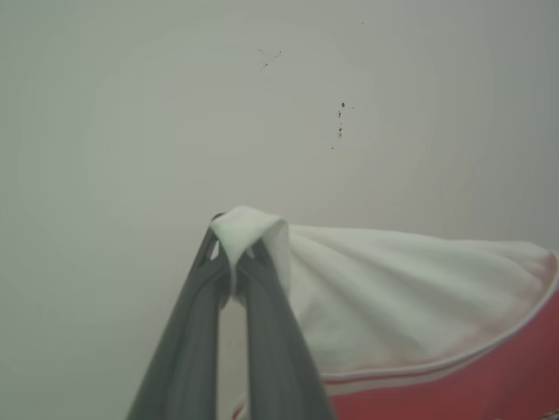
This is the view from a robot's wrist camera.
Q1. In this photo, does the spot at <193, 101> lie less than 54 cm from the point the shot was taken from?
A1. yes

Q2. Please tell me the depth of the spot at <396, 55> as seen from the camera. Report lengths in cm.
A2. 44.3 cm

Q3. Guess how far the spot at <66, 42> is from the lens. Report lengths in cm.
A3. 32.0 cm

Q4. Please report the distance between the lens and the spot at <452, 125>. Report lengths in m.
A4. 0.482 m

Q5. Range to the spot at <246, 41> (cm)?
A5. 38.0 cm

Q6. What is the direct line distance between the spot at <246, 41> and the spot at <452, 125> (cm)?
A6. 34.7 cm

